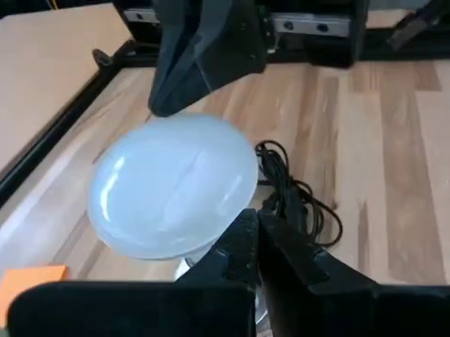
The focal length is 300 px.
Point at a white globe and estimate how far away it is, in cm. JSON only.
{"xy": [175, 177], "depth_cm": 16.5}
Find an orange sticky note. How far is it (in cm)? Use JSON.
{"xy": [19, 279], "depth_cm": 33.3}
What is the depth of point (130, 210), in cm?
15.9
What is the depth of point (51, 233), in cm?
37.5
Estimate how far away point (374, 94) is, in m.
0.421
